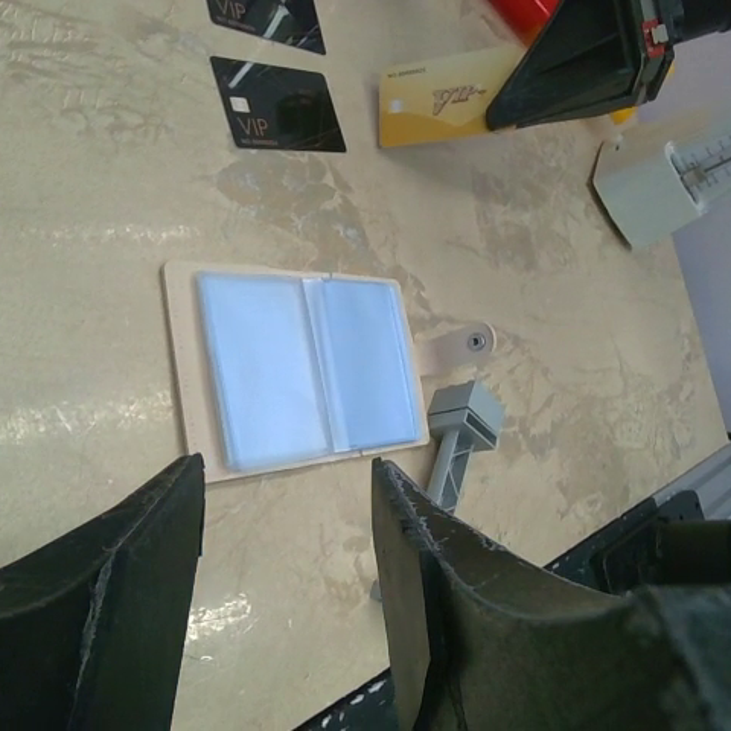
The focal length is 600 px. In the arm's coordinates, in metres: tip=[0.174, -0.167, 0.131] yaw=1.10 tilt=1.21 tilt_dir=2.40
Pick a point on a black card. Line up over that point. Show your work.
Black card: pixel (276, 107)
Going straight down, the gripper lands at: (119, 497)
Offset right in the image ≈ 0.068 m
Offset up in the image ≈ 0.224 m
Image right, in the arm's axes = (cos(yaw), sin(yaw)) = (cos(1.10), sin(1.10)) = (0.454, 0.891)
Image up, in the arm's axes = (-sin(yaw), cos(yaw)) = (-0.891, 0.454)
Move = offset right * image right + offset up * image up = 0.068 * (0.454, 0.891) + 0.224 * (-0.891, 0.454) = (-0.169, 0.162) m
Goal = tip + move = (0.174, -0.167) + (-0.169, 0.162) = (0.005, -0.005) m
Length of the move = sqrt((-0.169)^2 + 0.162^2) = 0.234 m
Lined up to begin with (within 0.02 m)? 0.234 >= 0.02, so no
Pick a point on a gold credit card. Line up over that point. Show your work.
Gold credit card: pixel (436, 99)
Going straight down, the gripper lands at: (119, 497)
Offset right in the image ≈ 0.162 m
Offset up in the image ≈ 0.251 m
Image right, in the arm's axes = (cos(yaw), sin(yaw)) = (cos(1.10), sin(1.10)) = (0.454, 0.891)
Image up, in the arm's axes = (-sin(yaw), cos(yaw)) = (-0.891, 0.454)
Move = offset right * image right + offset up * image up = 0.162 * (0.454, 0.891) + 0.251 * (-0.891, 0.454) = (-0.150, 0.258) m
Goal = tip + move = (0.174, -0.167) + (-0.150, 0.258) = (0.024, 0.091) m
Length of the move = sqrt((-0.150)^2 + 0.258^2) = 0.298 m
Lined up to begin with (within 0.02 m)? 0.298 >= 0.02, so no
